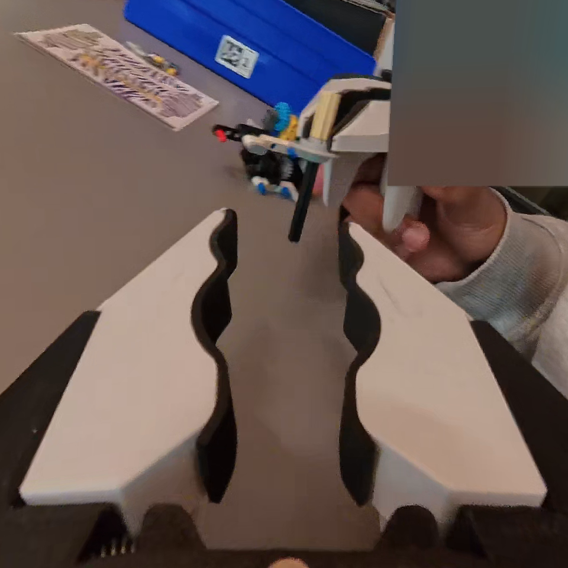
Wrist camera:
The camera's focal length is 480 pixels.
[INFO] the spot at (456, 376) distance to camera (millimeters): 80
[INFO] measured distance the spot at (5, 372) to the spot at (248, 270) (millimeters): 145
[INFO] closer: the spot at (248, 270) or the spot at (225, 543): spot at (225, 543)
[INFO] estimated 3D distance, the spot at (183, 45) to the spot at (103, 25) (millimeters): 84
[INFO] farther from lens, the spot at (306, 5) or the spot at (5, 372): spot at (306, 5)
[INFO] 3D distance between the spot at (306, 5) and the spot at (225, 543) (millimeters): 527
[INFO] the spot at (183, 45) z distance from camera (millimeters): 525
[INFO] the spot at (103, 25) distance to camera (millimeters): 479
